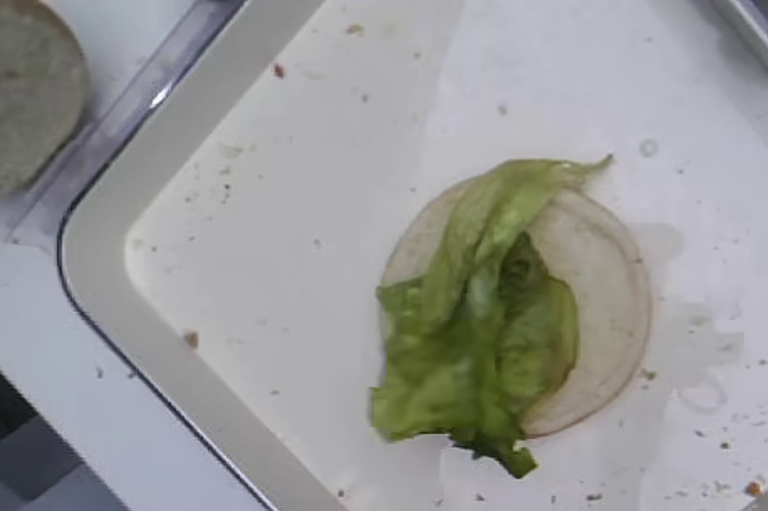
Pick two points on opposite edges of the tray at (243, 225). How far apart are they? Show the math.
Actual size: about 22.5 cm
Edges: (274, 509), (746, 59)
Size in pixels = sqrt((746 - 274)^2 + (509 - 59)^2) = 652 px
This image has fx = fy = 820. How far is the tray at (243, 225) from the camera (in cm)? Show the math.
Distance = focal length * actual size / size in pixels = 820 * 22.5 / 652 = 28.3 cm
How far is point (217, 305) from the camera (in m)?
0.31
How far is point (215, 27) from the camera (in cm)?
28.4
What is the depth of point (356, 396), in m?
0.31
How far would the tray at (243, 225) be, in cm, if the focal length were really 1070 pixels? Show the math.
Distance = focal length * actual size / size in pixels = 1070 * 22.5 / 652 = 36.9 cm
